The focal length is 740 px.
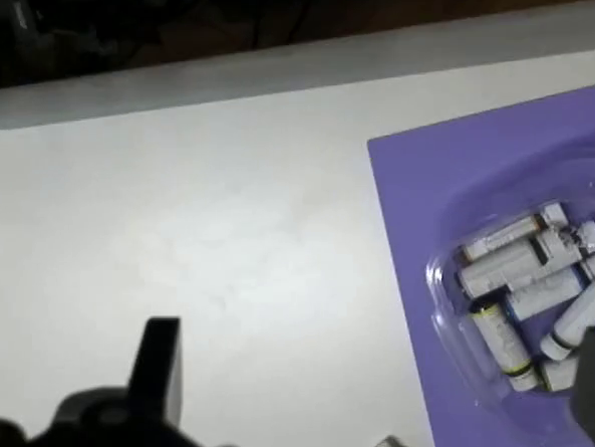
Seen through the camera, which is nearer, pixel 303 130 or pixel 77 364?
pixel 303 130

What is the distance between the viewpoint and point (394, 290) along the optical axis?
613mm

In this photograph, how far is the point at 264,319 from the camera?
2.089 ft

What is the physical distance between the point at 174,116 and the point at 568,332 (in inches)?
13.93

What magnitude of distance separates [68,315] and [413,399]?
1.049 ft

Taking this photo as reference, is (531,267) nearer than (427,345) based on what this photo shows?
Yes

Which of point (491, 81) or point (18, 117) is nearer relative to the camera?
point (491, 81)

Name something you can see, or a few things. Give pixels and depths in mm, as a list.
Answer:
- purple sheet (562,122): 566 mm

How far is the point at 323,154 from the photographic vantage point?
599 millimetres

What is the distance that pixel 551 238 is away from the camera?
0.543m

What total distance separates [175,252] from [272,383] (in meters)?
0.145

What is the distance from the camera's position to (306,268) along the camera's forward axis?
62.1 centimetres

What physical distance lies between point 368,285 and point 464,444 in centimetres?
16.2

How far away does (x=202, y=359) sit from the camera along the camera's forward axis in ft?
2.146

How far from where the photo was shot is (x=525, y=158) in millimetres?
575

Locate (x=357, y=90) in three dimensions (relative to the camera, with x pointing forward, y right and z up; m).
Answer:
(0.585, 0.046, 0.103)

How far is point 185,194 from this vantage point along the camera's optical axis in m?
0.624

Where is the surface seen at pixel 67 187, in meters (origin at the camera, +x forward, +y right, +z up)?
(0.638, -0.203, 0.032)
